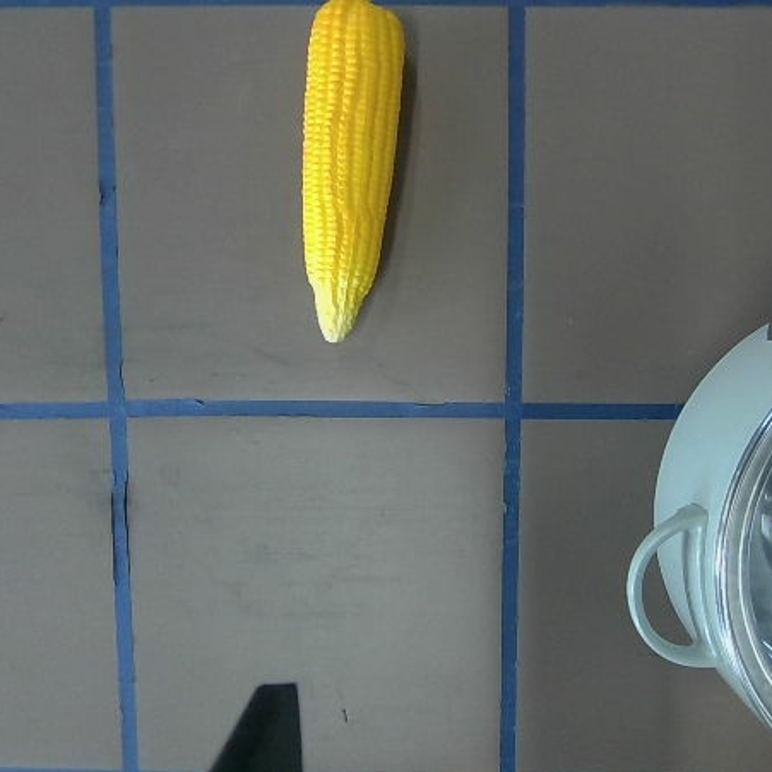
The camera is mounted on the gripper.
How much should the end effector move right or left, up or down, and forward or back to get to the yellow corn at (356, 38)? Use a full sentence.
Answer: To land the fingertips on the yellow corn at (356, 38), translate the gripper 0.074 meters left, 0.226 meters up and 0.279 meters forward.
